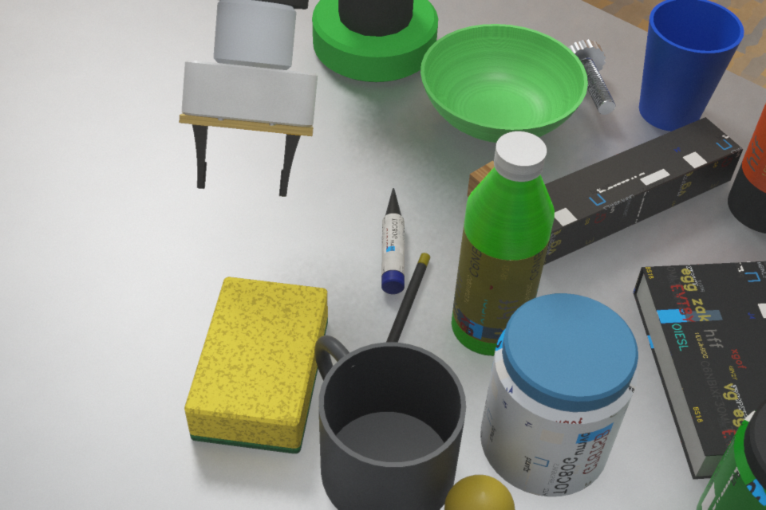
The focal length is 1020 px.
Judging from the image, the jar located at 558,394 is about 13.0 cm long.
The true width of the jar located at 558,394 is 8.0 cm.
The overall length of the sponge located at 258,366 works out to 11.6 cm.
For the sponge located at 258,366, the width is 7.7 cm.
